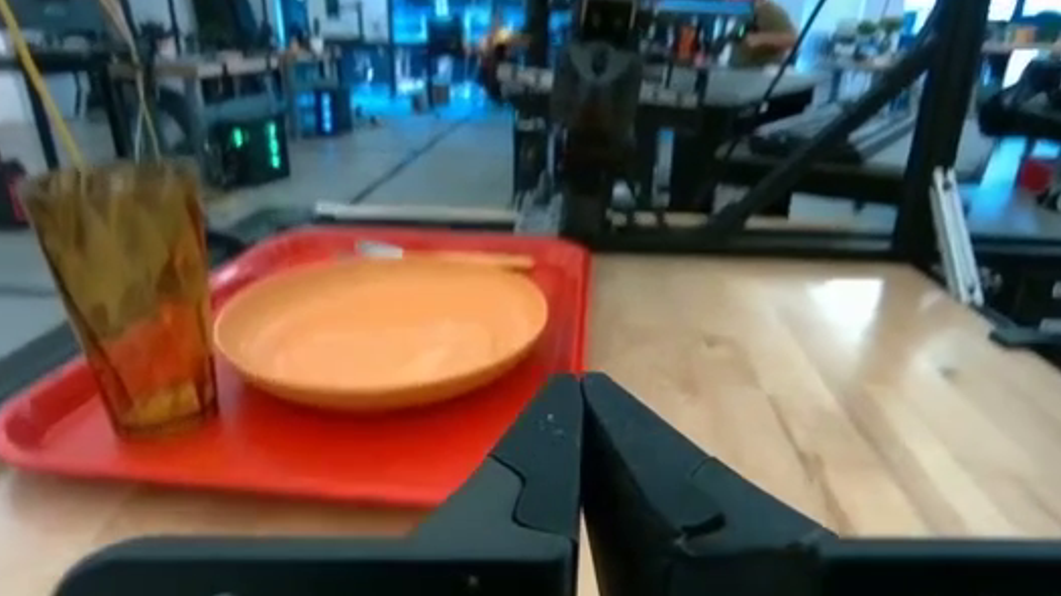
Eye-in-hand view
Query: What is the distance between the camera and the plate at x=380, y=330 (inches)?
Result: approximately 21.0 in
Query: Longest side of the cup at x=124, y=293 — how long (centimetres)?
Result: approximately 16.0 cm
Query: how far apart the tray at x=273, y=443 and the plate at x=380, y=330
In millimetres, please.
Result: approximately 154 mm
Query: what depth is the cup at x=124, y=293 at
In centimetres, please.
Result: approximately 35.7 cm
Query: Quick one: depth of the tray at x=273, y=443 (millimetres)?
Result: approximately 397 mm
